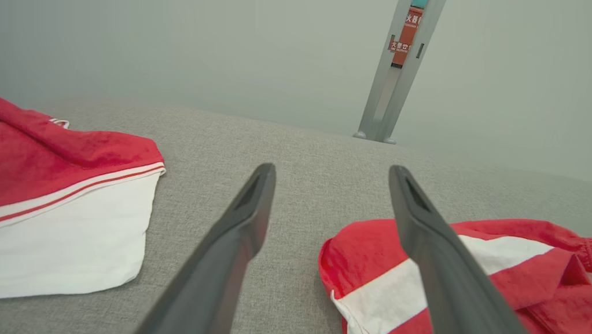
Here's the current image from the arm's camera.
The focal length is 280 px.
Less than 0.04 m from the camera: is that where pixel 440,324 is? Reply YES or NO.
NO
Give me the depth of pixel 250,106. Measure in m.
0.739 m
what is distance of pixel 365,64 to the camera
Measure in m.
0.669 m
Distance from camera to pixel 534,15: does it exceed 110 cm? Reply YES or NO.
NO
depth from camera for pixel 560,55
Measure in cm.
63.2 cm
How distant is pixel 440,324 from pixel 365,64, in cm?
68.5 cm
